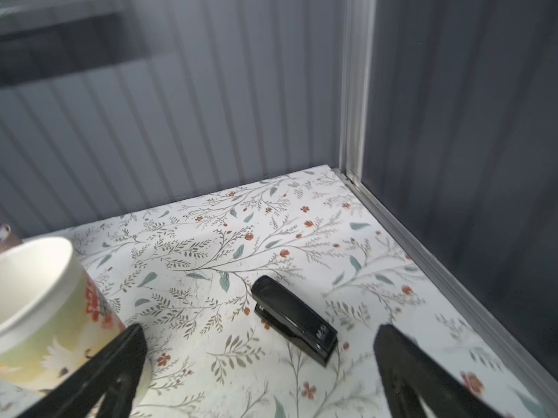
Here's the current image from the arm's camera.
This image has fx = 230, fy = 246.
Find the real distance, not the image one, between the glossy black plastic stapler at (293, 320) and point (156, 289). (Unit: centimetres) 23.1 centimetres
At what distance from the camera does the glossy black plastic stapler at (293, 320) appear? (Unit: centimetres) 24.7 centimetres
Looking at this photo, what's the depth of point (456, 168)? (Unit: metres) 0.322 metres
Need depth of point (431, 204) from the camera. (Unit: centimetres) 37.6 centimetres
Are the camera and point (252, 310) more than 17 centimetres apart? yes
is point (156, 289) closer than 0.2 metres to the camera no
